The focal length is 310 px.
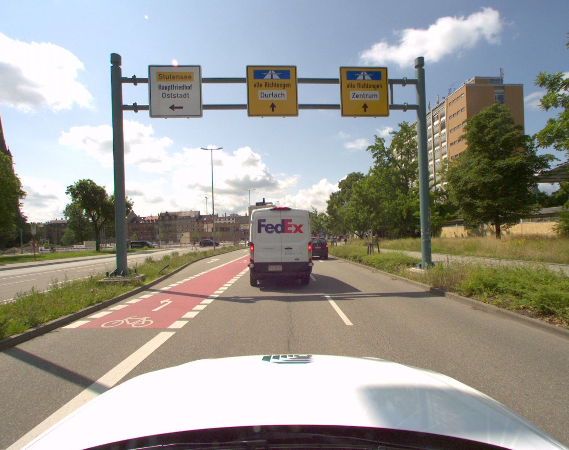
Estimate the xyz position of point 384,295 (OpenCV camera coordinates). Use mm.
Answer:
(2630, 1861, 8076)

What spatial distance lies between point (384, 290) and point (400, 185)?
1344 inches

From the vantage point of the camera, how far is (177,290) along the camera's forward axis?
949 centimetres

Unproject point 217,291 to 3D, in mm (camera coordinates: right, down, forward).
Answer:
(-2028, 1974, 9093)

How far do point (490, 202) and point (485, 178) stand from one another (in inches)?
71.8

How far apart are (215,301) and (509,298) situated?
652 cm

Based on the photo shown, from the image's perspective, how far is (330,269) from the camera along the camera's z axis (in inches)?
602

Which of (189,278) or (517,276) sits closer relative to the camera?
(517,276)

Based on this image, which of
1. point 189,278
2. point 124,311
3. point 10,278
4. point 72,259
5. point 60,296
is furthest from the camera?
point 72,259

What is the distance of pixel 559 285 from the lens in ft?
19.4

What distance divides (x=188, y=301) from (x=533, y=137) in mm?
7637

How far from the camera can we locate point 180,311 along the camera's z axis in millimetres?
6627

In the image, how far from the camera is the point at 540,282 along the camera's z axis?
19.6ft

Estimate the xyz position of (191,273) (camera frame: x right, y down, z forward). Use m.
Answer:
(-4.43, 2.27, 14.46)

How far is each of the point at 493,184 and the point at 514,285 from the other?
819 inches

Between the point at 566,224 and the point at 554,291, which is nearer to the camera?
the point at 554,291

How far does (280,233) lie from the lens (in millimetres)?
9346

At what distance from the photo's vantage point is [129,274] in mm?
10175

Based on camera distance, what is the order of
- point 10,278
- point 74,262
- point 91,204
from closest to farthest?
1. point 10,278
2. point 74,262
3. point 91,204

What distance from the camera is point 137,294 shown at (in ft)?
28.2

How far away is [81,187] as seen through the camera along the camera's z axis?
148 feet

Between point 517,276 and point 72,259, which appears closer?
point 517,276

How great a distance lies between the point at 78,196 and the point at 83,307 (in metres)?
47.5
